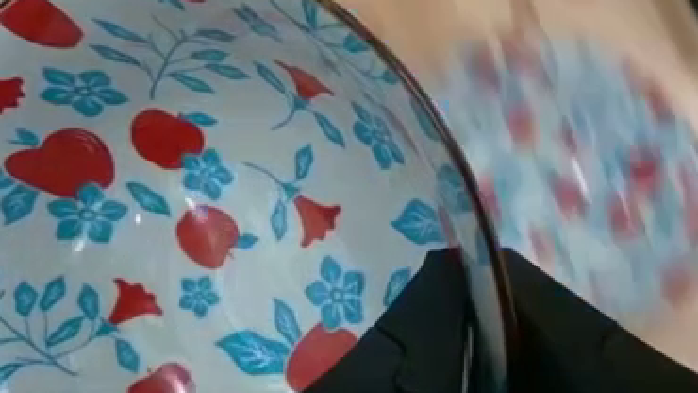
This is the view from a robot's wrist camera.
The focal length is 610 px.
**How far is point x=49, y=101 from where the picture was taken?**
14.8 cm

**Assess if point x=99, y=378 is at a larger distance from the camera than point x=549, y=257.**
no

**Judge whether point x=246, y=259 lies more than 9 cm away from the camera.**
yes

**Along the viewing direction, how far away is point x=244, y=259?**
15.2 cm

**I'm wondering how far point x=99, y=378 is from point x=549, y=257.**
17.4 cm

